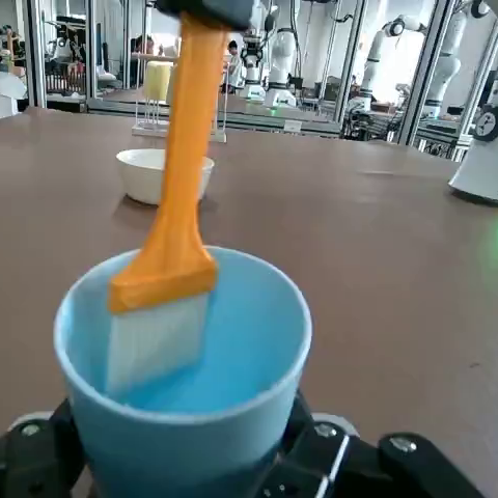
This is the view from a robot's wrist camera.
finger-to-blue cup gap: 0.08 metres.
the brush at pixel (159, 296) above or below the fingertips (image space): Above.
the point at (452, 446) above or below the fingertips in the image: Below.
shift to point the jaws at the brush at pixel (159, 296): 0.01 metres to the left, 0.04 metres up.
